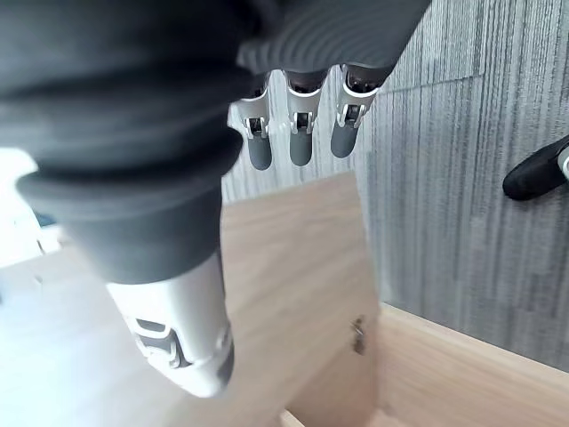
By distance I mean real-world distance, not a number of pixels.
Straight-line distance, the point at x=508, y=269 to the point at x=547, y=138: 10.2 inches.
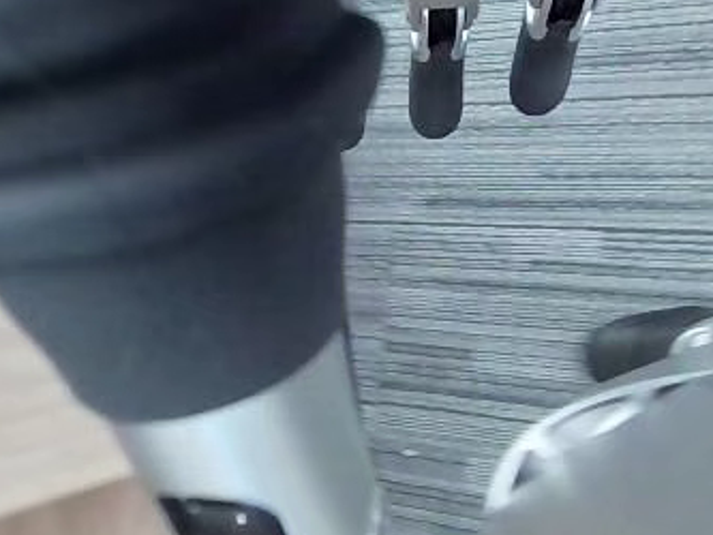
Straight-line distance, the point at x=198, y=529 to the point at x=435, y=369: 21.2 inches.
